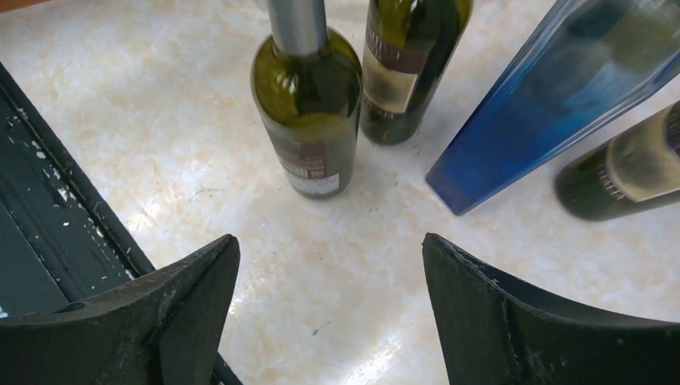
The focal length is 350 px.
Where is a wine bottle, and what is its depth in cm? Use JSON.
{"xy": [619, 182], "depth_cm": 30.4}
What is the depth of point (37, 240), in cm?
37.4
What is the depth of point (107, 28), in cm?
45.4
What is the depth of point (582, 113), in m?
0.18
